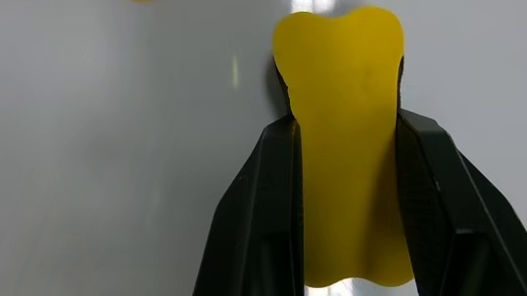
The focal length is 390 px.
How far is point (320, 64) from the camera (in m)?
0.093
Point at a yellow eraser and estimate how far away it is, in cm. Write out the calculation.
Pixel: (343, 141)
Endpoints: (337, 17), (347, 278)
Size in the image = sqrt((347 - 337)**2 + (278 - 17)**2) = 261 px
Physical size ~ 6.2 cm
Depth = focal length * physical size / size in the image = 390 * 6.2 / 261 = 9.3 cm
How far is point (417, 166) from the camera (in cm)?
7.6
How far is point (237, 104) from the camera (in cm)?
11.4
